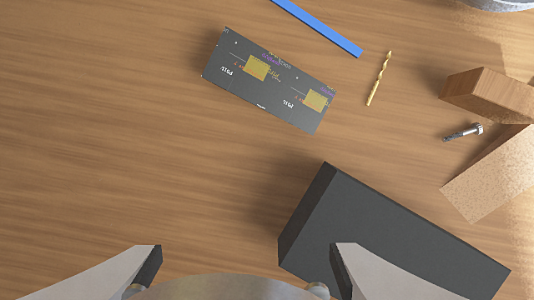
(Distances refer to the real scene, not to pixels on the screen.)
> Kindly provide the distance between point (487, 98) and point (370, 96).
9 cm
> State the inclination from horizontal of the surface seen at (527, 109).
1 degree
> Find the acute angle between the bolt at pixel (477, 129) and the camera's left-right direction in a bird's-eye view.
20 degrees
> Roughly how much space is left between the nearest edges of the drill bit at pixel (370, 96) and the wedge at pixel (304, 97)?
3 cm
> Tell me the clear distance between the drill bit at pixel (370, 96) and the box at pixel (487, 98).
6 cm
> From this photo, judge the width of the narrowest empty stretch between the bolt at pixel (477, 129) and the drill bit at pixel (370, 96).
8 cm
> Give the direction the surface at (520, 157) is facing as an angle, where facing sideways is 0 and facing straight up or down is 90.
78 degrees
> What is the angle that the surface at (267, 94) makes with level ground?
13 degrees
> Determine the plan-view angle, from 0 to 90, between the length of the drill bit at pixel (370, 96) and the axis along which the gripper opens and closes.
67 degrees
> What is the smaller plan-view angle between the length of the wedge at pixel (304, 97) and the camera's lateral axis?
27 degrees
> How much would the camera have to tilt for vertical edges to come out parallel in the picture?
85 degrees
